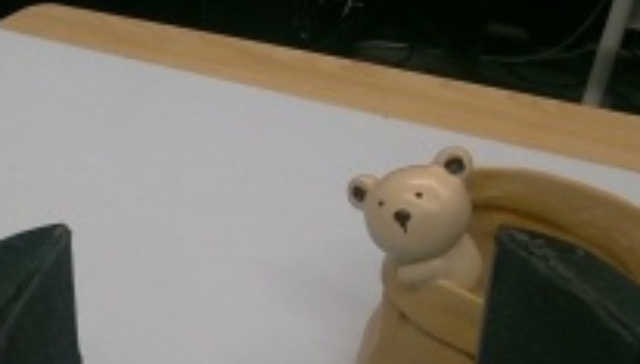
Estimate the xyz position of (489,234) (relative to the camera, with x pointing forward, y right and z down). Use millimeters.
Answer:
(242, 57, 19)

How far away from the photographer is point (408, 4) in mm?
1953

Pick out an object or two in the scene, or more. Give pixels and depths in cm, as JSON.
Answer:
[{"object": "bear pot", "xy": [436, 356], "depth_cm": 19.7}]

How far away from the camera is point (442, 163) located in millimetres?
186

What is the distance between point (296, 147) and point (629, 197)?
169mm

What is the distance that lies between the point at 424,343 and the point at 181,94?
0.290m

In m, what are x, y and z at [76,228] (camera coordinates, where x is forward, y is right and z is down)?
(0.330, -0.124, 0.023)

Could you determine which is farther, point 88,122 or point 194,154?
point 88,122

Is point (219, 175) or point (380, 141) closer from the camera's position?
point (219, 175)

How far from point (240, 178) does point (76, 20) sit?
32.4 centimetres

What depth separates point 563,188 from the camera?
226 millimetres

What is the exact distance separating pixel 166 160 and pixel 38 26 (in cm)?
28.9

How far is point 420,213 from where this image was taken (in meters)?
0.180

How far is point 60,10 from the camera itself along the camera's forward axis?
0.617 meters

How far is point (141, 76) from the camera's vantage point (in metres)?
0.465

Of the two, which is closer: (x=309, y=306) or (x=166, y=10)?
(x=309, y=306)

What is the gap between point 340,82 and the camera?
49.5 centimetres

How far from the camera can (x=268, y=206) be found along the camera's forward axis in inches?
13.56
